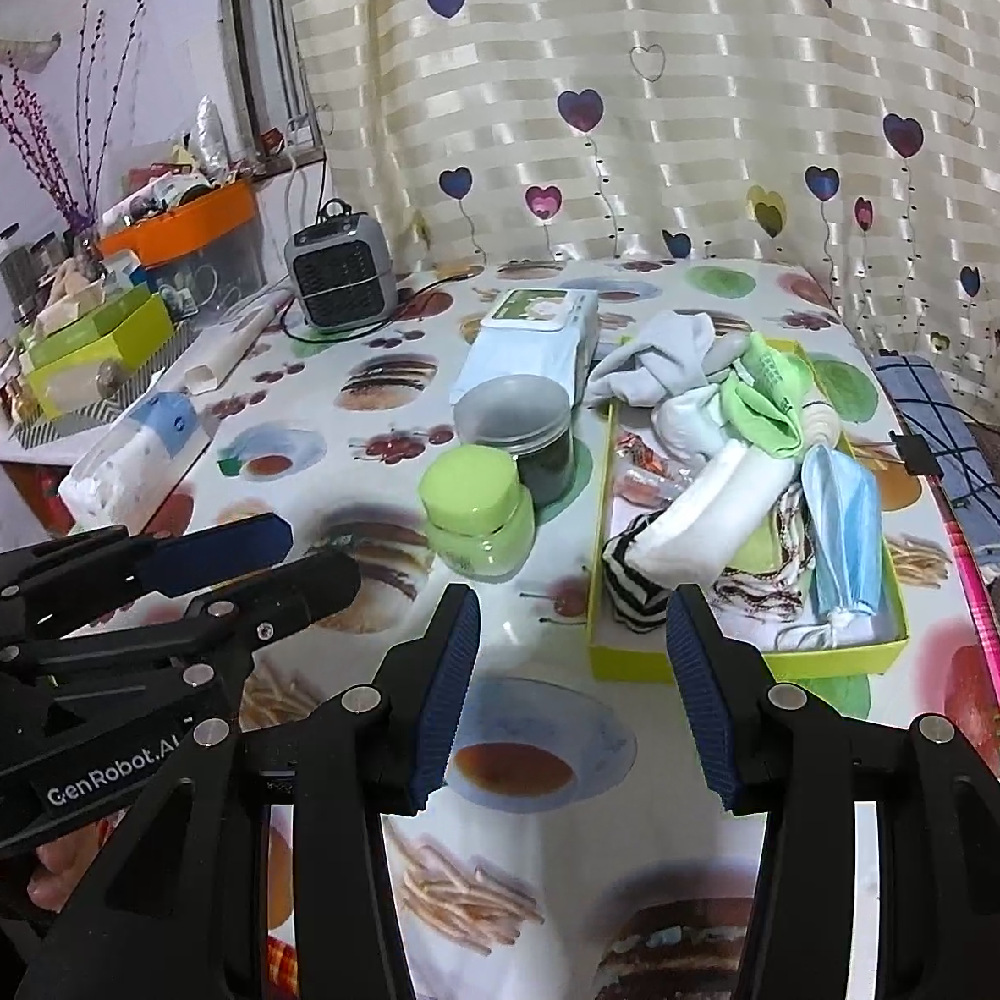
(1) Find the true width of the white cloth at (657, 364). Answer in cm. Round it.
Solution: 4cm
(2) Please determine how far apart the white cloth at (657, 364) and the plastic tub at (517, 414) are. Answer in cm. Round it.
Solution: 9cm
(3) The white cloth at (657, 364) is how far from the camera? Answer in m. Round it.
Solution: 0.30m
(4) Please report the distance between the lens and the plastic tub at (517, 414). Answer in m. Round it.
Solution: 0.30m
